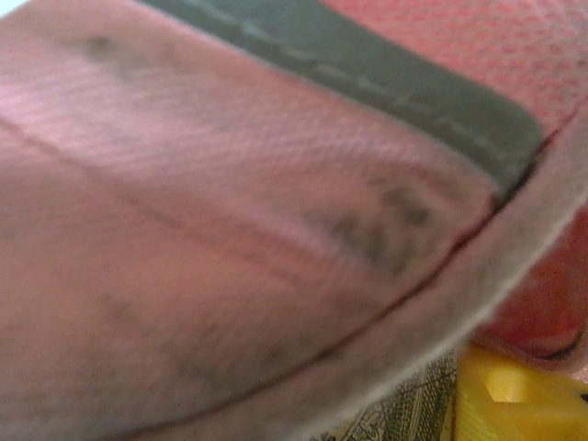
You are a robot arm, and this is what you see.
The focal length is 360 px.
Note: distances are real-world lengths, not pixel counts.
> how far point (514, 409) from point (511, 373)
Roughly 1.1 centimetres.
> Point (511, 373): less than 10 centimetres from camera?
Yes.
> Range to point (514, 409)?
Roughly 5.8 centimetres.
